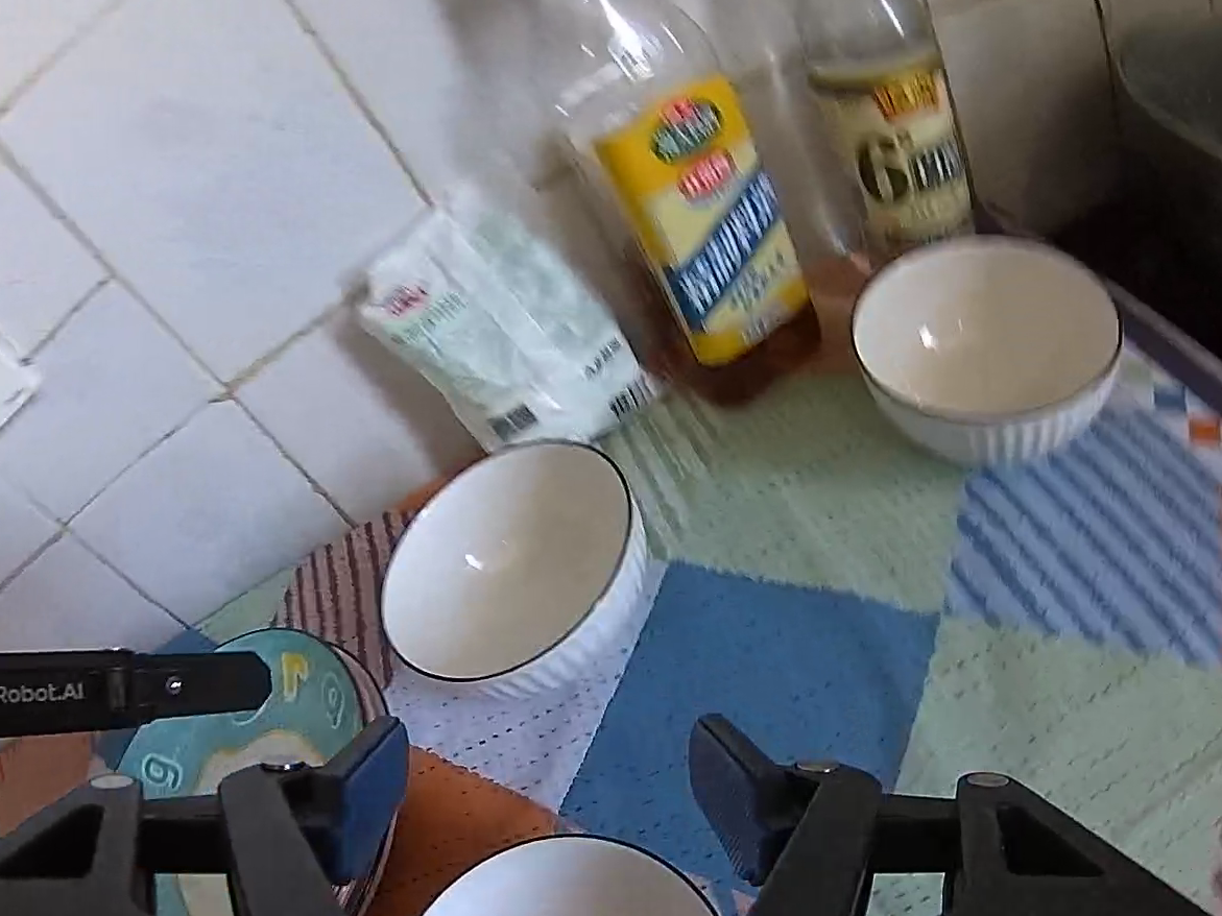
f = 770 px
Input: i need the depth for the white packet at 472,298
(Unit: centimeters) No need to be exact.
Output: Seen from the camera, the white packet at 472,298 lies at a depth of 35 cm.
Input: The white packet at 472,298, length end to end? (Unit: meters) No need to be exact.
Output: End to end, the white packet at 472,298 spans about 0.14 m.
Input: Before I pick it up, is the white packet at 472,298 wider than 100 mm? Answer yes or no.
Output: no
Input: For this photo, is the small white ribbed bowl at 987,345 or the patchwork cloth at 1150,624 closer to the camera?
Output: Between the small white ribbed bowl at 987,345 and the patchwork cloth at 1150,624, the one closer to the camera is the patchwork cloth.
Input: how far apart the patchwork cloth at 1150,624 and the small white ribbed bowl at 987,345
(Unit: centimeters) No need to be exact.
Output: Measured in 3D, the distance from the patchwork cloth at 1150,624 to the small white ribbed bowl at 987,345 is 14 cm.
